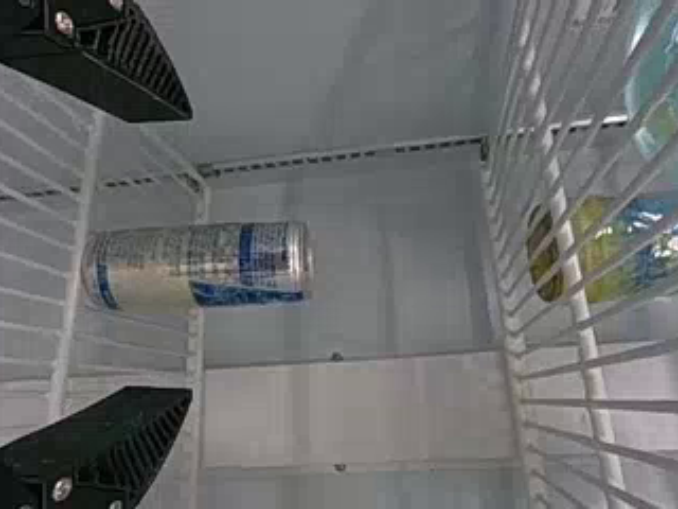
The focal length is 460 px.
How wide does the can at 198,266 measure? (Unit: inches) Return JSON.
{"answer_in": 1.9}

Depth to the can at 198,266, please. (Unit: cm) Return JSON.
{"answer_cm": 27.2}

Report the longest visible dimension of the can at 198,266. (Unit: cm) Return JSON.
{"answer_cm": 13.4}

